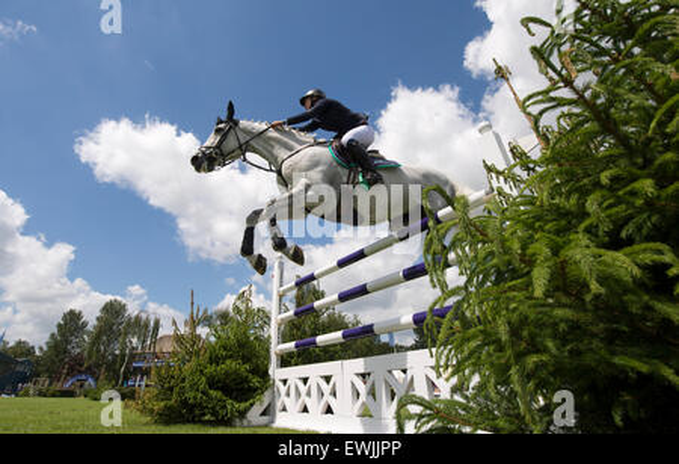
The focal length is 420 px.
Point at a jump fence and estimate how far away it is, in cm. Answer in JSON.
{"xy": [361, 377], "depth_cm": 344.5}
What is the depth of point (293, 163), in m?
4.253
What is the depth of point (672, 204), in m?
1.325
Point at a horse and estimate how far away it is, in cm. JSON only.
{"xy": [313, 183], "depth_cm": 404.0}
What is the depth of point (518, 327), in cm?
138.3
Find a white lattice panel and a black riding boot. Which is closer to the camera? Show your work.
White lattice panel: pixel (350, 393), depth ≈ 337.5 cm
Black riding boot: pixel (364, 163), depth ≈ 394.2 cm
Comparison: 337.5 < 394.2
Closer to the camera: white lattice panel
